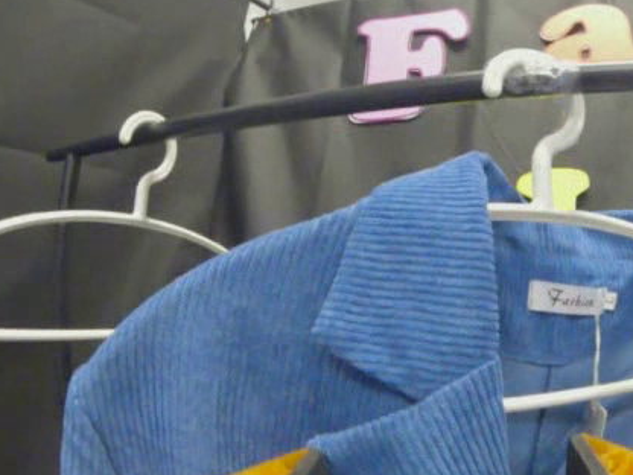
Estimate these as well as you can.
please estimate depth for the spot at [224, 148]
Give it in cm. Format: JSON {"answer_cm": 122}
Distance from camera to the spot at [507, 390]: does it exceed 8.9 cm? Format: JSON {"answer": true}
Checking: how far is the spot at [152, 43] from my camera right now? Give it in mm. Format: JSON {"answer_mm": 1084}
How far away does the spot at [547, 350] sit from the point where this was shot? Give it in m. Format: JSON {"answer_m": 0.22}
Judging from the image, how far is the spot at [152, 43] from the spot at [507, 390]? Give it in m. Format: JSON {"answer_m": 1.19}
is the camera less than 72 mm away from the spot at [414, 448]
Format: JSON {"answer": false}
